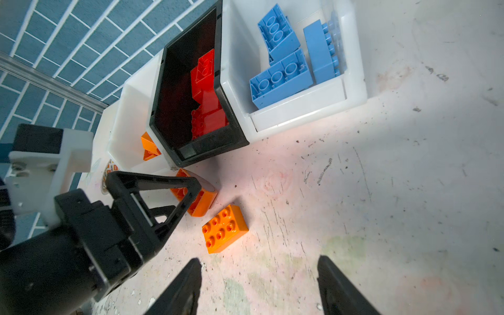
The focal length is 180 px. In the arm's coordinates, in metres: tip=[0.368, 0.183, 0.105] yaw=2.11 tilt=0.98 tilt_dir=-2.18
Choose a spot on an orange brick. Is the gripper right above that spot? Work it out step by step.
Orange brick: pixel (224, 229)
Spot straight below the gripper: (306, 255)
Offset right in the picture ≈ -0.084 m
Offset up in the picture ≈ 0.023 m
Picture right, in the arm's axes = (cos(yaw), sin(yaw)) = (cos(2.11), sin(2.11)) = (-0.513, 0.858)
Picture up, in the arm's axes = (-sin(yaw), cos(yaw)) = (-0.858, -0.513)
Move = offset right * picture right + offset up * picture up = -0.084 * (-0.513, 0.858) + 0.023 * (-0.858, -0.513) = (0.023, -0.084) m
New position = tip + move = (0.368, 0.183) + (0.023, -0.084) = (0.391, 0.099) m
Distance to move = sqrt(0.023^2 + (-0.084)^2) = 0.087 m
Lined up (within 0.02 m)? 0.087 >= 0.02, so no
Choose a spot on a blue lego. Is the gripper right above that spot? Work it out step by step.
Blue lego: pixel (286, 79)
Spot straight below the gripper: (306, 255)
Offset right in the picture ≈ 0.008 m, ignoring height (the point only appears left of the landing spot because of the viewpoint)
Offset up in the picture ≈ 0.164 m
Picture right, in the arm's axes = (cos(yaw), sin(yaw)) = (cos(2.11), sin(2.11)) = (-0.513, 0.858)
Picture up, in the arm's axes = (-sin(yaw), cos(yaw)) = (-0.858, -0.513)
Move = offset right * picture right + offset up * picture up = 0.008 * (-0.513, 0.858) + 0.164 * (-0.858, -0.513) = (-0.145, -0.077) m
New position = tip + move = (0.368, 0.183) + (-0.145, -0.077) = (0.223, 0.106) m
Distance to move = sqrt((-0.145)^2 + (-0.077)^2) = 0.164 m
Lined up (within 0.02 m)? 0.164 >= 0.02, so no
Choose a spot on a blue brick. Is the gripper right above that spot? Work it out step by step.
Blue brick: pixel (277, 32)
Spot straight below the gripper: (306, 255)
Offset right in the picture ≈ 0.005 m, ignoring height (the point only appears left of the landing spot because of the viewpoint)
Offset up in the picture ≈ 0.222 m
Picture right, in the arm's axes = (cos(yaw), sin(yaw)) = (cos(2.11), sin(2.11)) = (-0.513, 0.858)
Picture up, in the arm's axes = (-sin(yaw), cos(yaw)) = (-0.858, -0.513)
Move = offset right * picture right + offset up * picture up = 0.005 * (-0.513, 0.858) + 0.222 * (-0.858, -0.513) = (-0.193, -0.110) m
New position = tip + move = (0.368, 0.183) + (-0.193, -0.110) = (0.175, 0.073) m
Distance to move = sqrt((-0.193)^2 + (-0.110)^2) = 0.222 m
Lined up (within 0.02 m)? 0.222 >= 0.02, so no
